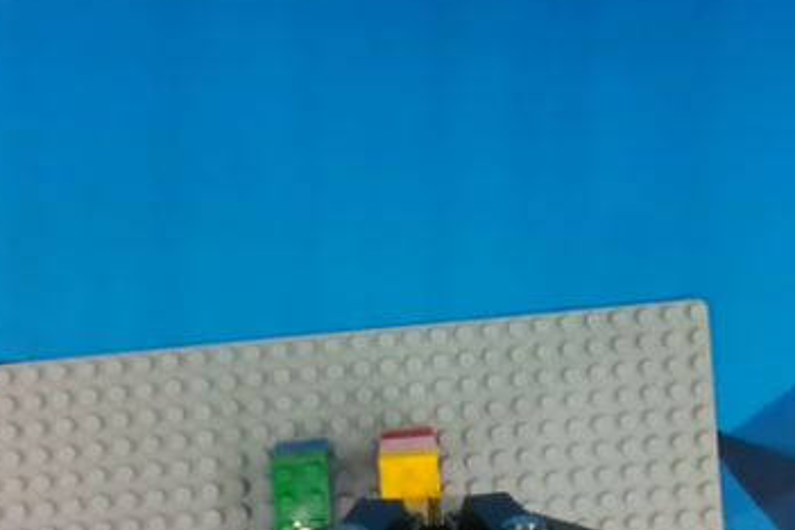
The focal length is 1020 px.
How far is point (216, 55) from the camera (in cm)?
30.0
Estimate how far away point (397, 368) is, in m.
0.308
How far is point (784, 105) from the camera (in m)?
0.314
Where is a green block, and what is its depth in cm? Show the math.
Pixel: (297, 465)
Opposite edges: (273, 494), (330, 491)
Apparent size = √((330 - 273)² + (494 - 491)²) = 57 px
Physical size ≈ 1.6 cm
Distance from the camera = focal length × physical size / apparent size = 1020 × 1.6 / 57 = 28.6 cm
